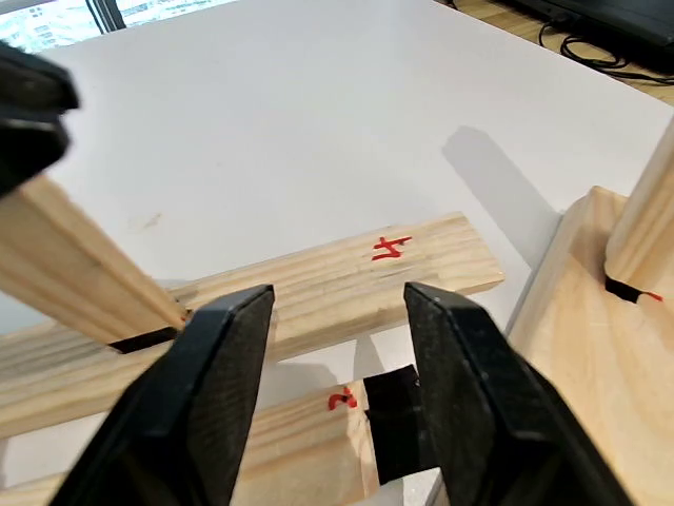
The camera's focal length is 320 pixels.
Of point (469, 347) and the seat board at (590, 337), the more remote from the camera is the seat board at (590, 337).
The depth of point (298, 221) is 18.9 cm.
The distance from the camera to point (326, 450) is 10.6 cm.
